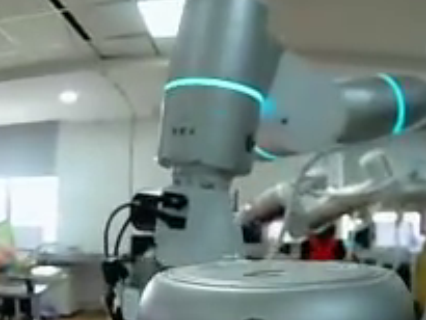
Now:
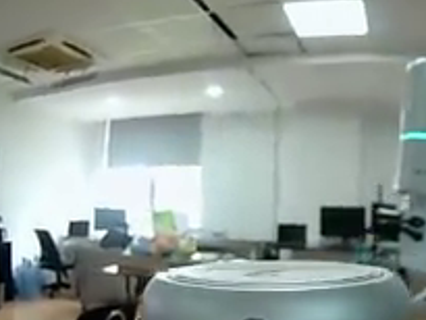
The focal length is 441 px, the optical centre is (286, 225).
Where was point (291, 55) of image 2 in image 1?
[145, 57]
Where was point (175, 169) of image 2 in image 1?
[31, 180]
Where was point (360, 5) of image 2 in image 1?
hidden
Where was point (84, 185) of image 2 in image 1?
out of view
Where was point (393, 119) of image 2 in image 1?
hidden
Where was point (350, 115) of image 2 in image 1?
hidden
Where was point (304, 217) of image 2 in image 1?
hidden
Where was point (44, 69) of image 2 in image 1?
out of view
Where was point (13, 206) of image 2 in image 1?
out of view
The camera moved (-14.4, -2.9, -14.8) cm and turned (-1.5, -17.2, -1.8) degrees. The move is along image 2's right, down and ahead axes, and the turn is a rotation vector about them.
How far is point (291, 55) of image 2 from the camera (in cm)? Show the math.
In image 1: (145, 57)
Lens distortion: too large to triangulate
Estimated depth ≈ 397.9 cm
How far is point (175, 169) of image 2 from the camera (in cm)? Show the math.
In image 1: (31, 180)
Lens distortion: too large to triangulate
Estimated depth ≈ 526.7 cm
